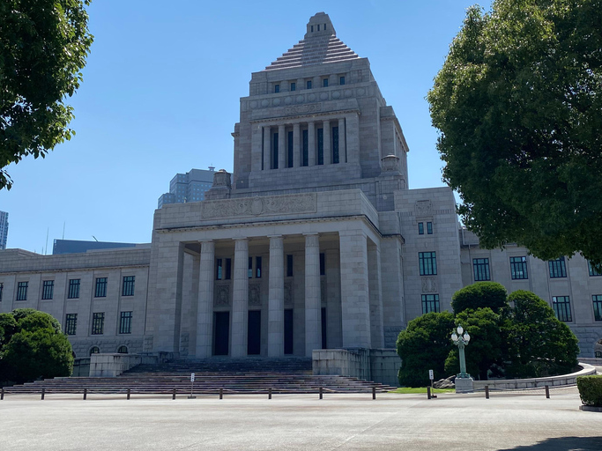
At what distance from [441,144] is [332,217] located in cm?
2647

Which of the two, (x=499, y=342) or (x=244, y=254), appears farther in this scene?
(x=244, y=254)

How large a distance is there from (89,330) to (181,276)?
19.3 meters

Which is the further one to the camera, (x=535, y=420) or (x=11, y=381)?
(x=11, y=381)

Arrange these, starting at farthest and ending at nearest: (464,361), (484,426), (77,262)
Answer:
(77,262)
(464,361)
(484,426)

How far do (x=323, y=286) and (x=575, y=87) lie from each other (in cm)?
3801

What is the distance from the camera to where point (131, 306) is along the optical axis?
61545 mm

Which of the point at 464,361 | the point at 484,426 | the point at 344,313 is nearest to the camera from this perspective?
the point at 484,426

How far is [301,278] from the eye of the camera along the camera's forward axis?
51844 millimetres

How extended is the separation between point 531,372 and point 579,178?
25496 mm

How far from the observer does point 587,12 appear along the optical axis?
46.0 feet

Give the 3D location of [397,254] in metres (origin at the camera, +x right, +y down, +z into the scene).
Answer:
(8.67, 2.56, 52.02)

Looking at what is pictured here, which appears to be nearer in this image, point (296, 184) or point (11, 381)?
point (11, 381)

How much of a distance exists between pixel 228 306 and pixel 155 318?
6.73m

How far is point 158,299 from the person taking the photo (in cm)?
4845

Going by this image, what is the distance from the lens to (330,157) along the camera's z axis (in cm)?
6175

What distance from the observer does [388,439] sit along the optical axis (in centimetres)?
1252

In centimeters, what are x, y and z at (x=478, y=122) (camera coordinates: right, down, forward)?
(517, -300, 1696)

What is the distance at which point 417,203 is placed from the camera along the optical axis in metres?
55.4

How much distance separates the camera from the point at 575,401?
79.4 feet

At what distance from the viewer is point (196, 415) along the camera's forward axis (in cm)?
1967

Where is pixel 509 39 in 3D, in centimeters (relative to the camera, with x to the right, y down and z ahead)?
(572, -511, 1593)

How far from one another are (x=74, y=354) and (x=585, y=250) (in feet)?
174
